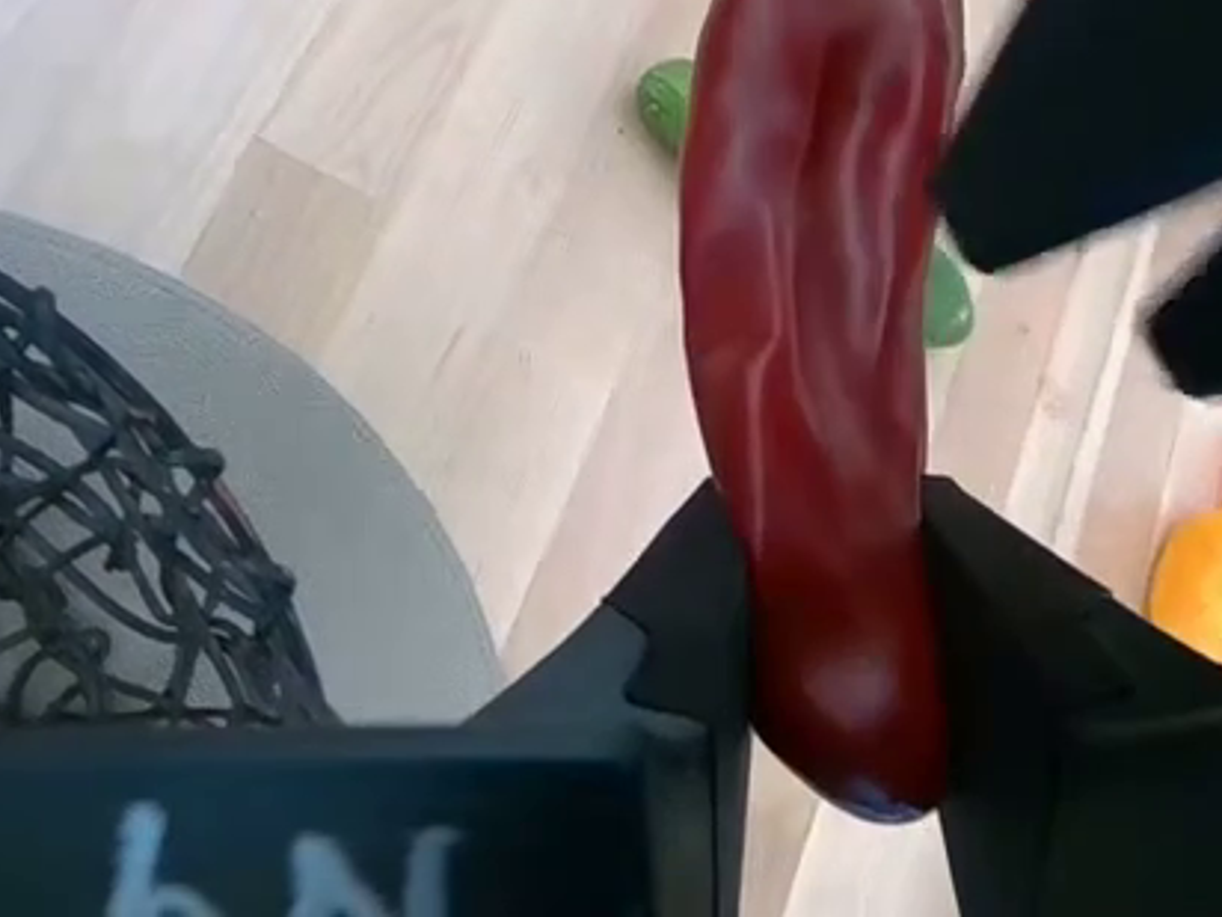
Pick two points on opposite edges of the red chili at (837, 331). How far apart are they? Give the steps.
True size ≈ 2.5 cm
Edges: (687, 326), (922, 335)
Size in pixels = √((922 − 687)² + (335 − 326)²) = 235 px
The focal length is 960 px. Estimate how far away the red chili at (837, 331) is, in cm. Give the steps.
Depth = focal length × true size / size in pixels = 960 × 2.5 / 235 = 10.2 cm
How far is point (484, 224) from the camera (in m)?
0.334
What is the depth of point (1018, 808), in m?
0.064
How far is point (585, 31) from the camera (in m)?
0.359
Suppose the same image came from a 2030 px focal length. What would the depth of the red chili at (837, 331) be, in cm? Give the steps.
Depth = focal length × true size / size in pixels = 2030 × 2.5 / 235 = 21.6 cm
